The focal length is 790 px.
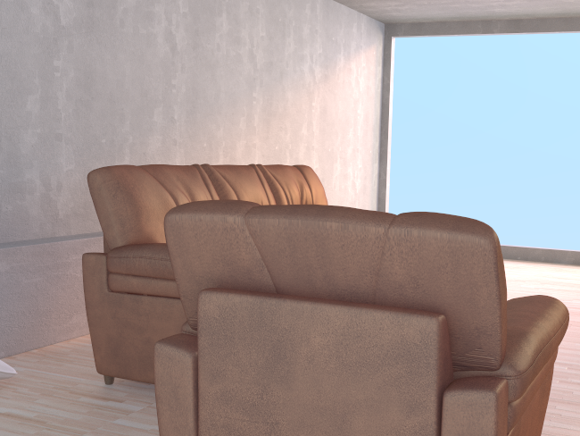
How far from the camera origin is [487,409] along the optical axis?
1656mm

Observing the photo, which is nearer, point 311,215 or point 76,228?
point 311,215

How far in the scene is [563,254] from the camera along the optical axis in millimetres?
7845

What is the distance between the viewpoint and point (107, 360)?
3.49 meters

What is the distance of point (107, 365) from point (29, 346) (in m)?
0.80

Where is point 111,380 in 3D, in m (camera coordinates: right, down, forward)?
(-0.77, 0.71, 3.55)

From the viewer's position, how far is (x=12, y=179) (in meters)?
4.16

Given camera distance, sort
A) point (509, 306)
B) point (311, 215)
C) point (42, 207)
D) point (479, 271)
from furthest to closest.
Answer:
point (42, 207)
point (509, 306)
point (311, 215)
point (479, 271)

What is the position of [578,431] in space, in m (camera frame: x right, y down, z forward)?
(1.12, 0.83, 3.01)

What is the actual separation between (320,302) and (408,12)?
21.4 ft

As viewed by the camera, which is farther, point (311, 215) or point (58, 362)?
point (58, 362)

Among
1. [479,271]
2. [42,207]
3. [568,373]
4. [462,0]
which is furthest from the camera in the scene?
[462,0]

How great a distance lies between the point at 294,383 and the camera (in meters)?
1.86

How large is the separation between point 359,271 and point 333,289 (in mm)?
93

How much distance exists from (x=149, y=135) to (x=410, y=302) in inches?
142

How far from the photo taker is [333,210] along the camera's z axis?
182 centimetres

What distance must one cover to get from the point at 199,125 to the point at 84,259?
7.53 feet

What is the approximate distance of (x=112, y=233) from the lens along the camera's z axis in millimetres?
3407

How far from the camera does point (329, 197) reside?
24.9 ft

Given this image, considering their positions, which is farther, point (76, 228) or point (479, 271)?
point (76, 228)

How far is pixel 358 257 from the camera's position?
5.87ft

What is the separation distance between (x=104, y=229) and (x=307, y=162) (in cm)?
386

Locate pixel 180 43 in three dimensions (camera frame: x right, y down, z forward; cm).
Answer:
(-73, -117, 534)
